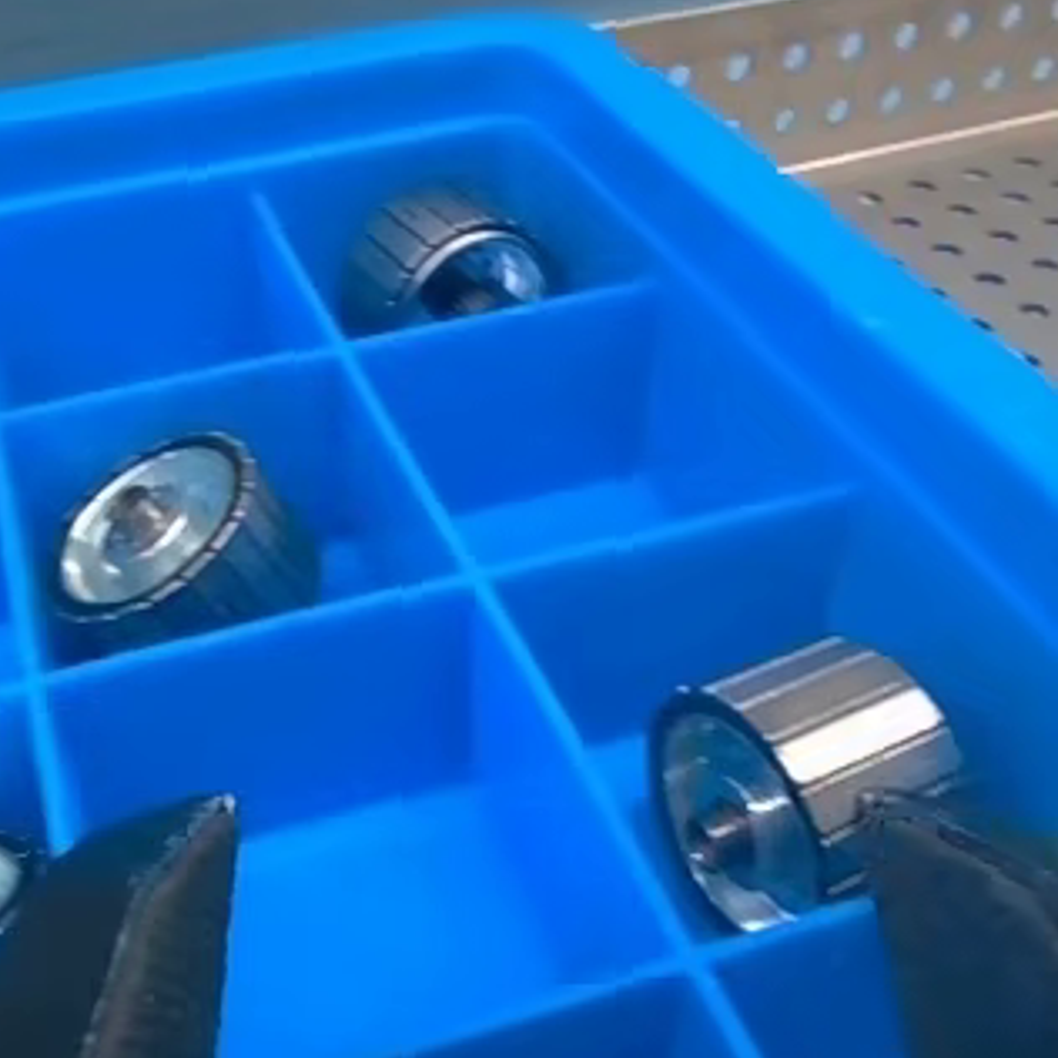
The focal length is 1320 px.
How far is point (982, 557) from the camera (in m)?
0.14
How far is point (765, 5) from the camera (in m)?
0.29
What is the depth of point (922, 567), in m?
0.15
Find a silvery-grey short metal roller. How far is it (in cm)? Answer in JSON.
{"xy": [771, 758], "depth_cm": 13.1}
